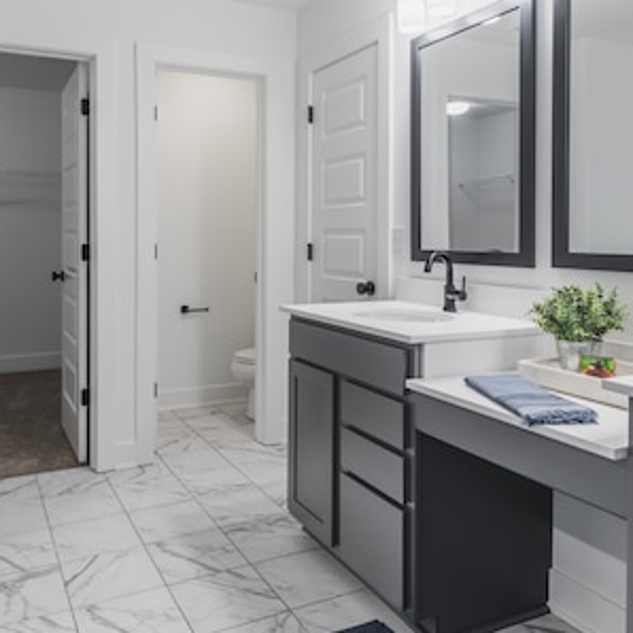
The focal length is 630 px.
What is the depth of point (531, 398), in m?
1.50
